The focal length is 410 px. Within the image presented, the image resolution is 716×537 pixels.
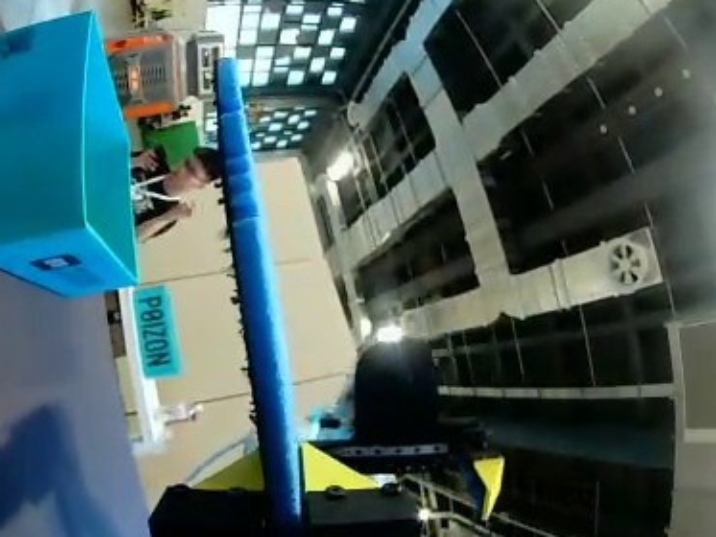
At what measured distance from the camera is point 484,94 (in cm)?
547.8

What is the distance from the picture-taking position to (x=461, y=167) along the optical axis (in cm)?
599.9

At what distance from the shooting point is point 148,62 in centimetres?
279.9

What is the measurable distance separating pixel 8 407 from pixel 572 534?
6.977 m

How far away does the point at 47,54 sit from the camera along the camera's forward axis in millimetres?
313

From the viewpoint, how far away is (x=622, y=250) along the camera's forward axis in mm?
4114

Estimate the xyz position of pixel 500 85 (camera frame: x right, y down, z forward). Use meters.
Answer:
(2.137, -2.632, 5.220)

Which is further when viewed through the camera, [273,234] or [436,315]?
[436,315]

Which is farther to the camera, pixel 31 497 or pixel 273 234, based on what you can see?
pixel 273 234

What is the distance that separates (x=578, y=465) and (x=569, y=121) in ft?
15.020

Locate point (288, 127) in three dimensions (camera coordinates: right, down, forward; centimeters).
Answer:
(-140.9, -305.9, 830.4)

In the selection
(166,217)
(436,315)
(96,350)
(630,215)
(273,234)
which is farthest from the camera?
(436,315)

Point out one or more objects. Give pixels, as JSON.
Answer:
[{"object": "insole", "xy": [254, 321]}]

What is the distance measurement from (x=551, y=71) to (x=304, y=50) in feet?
15.835

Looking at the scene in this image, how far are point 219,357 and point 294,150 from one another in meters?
7.345

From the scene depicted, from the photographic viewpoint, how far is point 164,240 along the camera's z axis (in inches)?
93.61

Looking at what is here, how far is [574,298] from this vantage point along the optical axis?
4692mm

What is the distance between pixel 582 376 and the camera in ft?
15.949
